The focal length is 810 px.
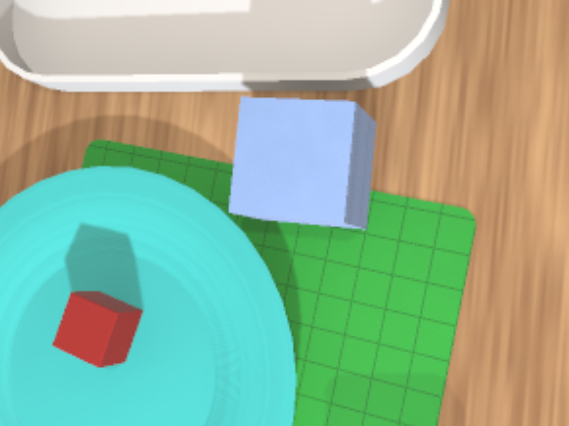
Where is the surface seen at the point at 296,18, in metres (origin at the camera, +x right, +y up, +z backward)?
(0.006, 0.097, -0.400)

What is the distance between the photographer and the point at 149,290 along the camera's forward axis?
40.9 centimetres

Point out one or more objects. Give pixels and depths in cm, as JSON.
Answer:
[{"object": "cube", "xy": [96, 329], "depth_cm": 38.5}]

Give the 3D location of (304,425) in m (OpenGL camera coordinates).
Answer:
(0.009, -0.100, -0.387)

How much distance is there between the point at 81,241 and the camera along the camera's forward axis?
0.419m

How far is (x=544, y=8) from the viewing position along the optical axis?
370mm

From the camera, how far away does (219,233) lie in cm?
38.9

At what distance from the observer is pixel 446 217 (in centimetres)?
37.5

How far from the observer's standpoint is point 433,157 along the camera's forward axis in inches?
14.93

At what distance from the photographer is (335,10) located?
394 millimetres

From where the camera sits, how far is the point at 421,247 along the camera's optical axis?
1.238 feet
